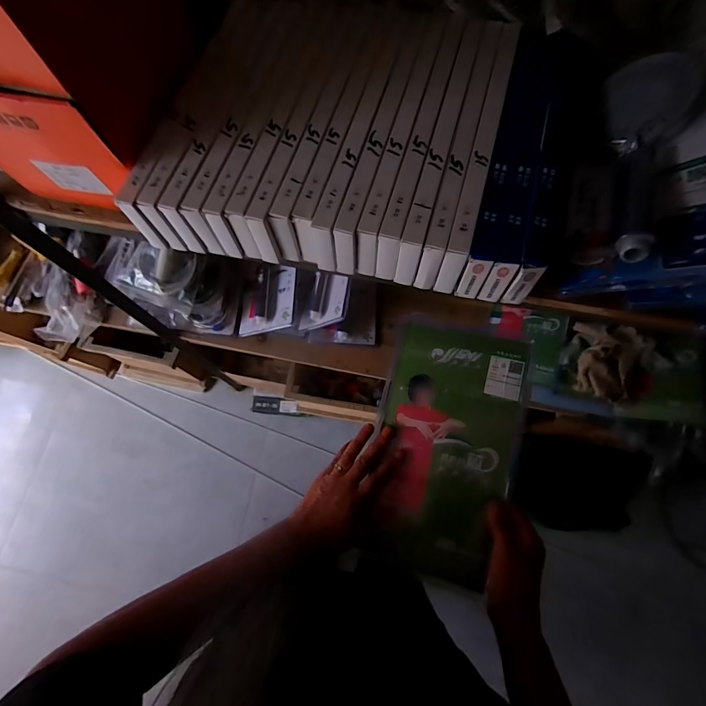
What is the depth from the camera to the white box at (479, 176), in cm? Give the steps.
Opposite edges: (516, 25), (444, 294)
Physical size parallel to the image plane ≈ 30.3 cm
Size in the image = sqrt((516 - 444)^2 + (294 - 25)^2) = 278 px
Focal length ≈ 360 px
Depth = focal length * physical size / size in the image = 360 * 30.3 / 278 = 39.2 cm
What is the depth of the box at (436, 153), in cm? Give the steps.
Opposite edges: (472, 21), (401, 284)
Physical size parallel to the image plane ≈ 29.7 cm
Size in the image = sqrt((472 - 401)^2 + (284 - 21)^2) = 272 px
Depth = focal length * physical size / size in the image = 360 * 29.7 / 272 = 39.3 cm
